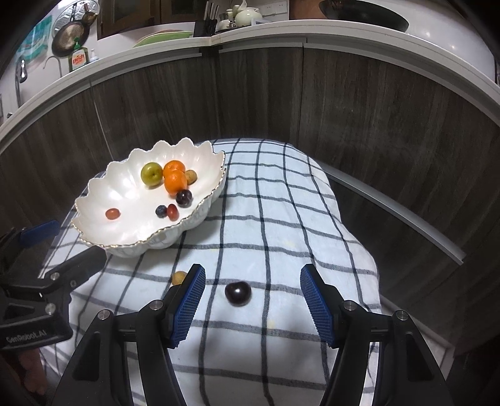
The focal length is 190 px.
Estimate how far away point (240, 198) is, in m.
0.324
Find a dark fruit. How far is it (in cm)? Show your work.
Location: (238, 292)
Edges: (224, 293), (251, 293)
Size in pixels = 251 - 224 = 27 px
Physical size ~ 2.8 cm
Depth = focal length * physical size / size in pixels = 190 * 2.8 / 27 = 19.7 cm
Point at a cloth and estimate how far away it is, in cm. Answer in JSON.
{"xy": [273, 220], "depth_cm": 28.2}
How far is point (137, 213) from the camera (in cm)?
30.0
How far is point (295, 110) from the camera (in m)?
0.457
